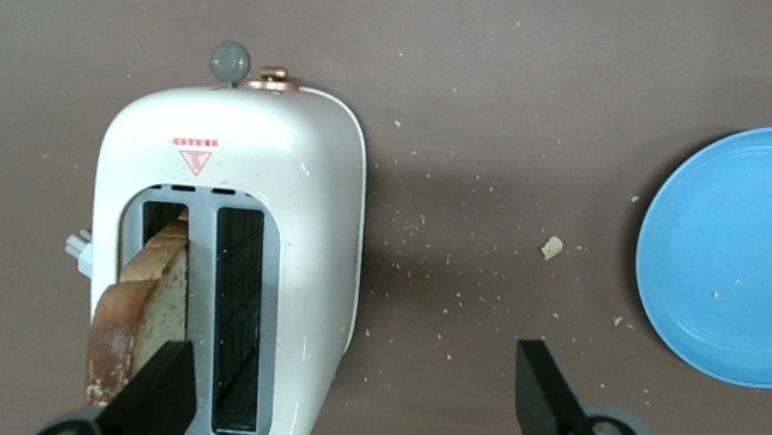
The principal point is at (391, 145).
Find x, y, z, in inches, such that the toast is at the fingertip point plus (x, y, z) along the camera axes x right, y down, z forward. [-4.2, 0.3, 3.2]
Relative to the point where the closed fingertips meet, find the position of the toaster along the camera axes x right, y down, z forward. Give the answer in inches. [-1.4, -1.7, 4.7]
